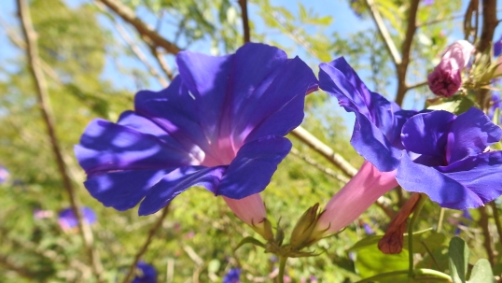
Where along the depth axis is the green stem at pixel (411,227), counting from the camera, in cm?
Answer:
15.2cm
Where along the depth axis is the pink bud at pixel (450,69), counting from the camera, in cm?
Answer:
16.8cm
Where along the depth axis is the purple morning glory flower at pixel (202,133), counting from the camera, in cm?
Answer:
18.0cm
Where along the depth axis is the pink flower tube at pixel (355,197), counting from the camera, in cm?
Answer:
15.9cm
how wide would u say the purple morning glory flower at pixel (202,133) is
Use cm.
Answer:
6.3cm
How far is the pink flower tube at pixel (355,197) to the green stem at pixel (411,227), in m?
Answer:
0.020m
